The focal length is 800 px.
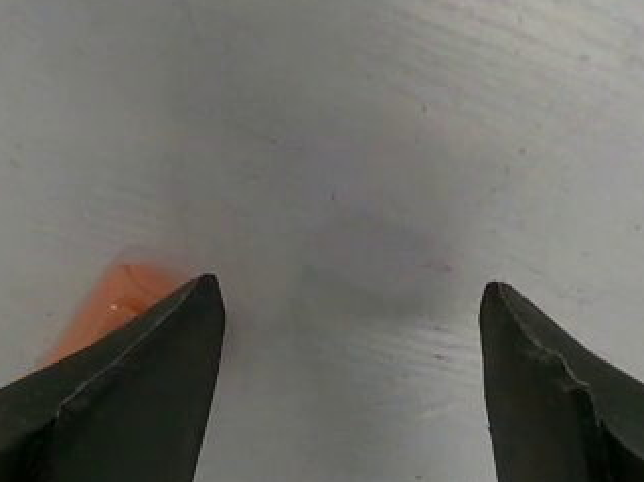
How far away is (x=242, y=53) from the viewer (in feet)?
0.53

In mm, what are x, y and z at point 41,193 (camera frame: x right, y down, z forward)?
(-58, -10, 169)

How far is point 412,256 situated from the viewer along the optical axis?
17.4 cm

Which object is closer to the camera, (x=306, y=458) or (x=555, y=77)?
(x=555, y=77)

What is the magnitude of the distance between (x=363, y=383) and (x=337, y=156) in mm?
53

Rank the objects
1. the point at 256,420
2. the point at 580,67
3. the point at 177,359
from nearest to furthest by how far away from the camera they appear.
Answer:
1. the point at 177,359
2. the point at 580,67
3. the point at 256,420

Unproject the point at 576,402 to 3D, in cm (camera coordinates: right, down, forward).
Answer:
(2.8, 1.8, 8.7)

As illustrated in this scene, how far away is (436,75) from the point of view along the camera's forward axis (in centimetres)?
16.3

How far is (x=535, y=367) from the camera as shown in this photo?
4.00 inches

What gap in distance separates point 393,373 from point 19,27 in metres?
0.11

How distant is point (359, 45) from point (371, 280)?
0.05 meters

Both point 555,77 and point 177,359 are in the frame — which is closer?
point 177,359

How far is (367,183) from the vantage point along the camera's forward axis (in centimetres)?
16.9

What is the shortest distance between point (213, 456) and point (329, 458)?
0.03 metres

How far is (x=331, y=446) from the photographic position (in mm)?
187

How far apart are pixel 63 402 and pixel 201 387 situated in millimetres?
52

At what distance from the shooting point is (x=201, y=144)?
0.17 meters

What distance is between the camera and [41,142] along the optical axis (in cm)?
16.6

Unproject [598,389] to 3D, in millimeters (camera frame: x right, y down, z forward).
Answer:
(33, 18, 92)

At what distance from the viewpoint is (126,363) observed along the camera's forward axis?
0.10 metres

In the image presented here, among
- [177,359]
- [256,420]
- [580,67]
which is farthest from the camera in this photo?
[256,420]

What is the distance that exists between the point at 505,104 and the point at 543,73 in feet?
0.03

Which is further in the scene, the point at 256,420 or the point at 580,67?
the point at 256,420
